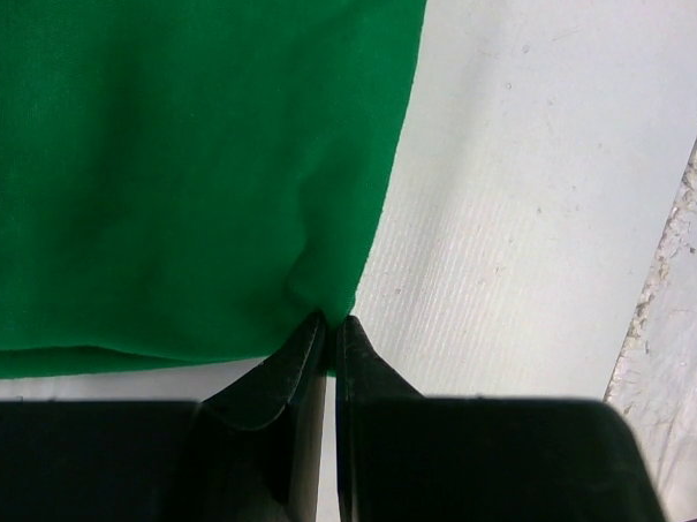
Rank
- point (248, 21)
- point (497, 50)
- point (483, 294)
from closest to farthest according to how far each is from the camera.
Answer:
point (248, 21) < point (497, 50) < point (483, 294)

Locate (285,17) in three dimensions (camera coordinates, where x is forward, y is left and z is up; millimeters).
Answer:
(142, 20, 76)

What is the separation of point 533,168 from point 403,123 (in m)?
0.074

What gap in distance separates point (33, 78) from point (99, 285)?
59 millimetres

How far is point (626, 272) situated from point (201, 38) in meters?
0.247

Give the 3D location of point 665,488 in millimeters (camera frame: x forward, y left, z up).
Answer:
(332, -240, -172)

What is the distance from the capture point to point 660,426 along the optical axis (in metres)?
0.310

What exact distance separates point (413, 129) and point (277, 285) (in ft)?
0.259

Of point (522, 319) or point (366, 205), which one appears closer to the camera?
point (366, 205)

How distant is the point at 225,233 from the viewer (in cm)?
14.9

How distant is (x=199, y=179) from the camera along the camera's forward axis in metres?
0.144

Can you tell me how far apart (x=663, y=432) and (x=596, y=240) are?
0.591 ft

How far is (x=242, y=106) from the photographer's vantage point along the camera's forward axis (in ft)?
0.473

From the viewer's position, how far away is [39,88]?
122 mm

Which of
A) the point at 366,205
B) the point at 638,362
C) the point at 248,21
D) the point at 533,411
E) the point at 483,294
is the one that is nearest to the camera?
the point at 533,411

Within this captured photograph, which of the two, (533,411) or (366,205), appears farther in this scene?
(366,205)

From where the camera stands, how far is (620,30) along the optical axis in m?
0.213

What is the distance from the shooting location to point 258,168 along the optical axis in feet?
0.490

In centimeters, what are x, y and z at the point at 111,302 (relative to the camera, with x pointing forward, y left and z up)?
(13.9, 7.4, -1.3)

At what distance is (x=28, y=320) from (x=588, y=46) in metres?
0.246

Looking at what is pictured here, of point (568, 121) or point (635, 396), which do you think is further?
point (635, 396)

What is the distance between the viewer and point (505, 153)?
197mm

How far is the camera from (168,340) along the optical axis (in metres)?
0.147
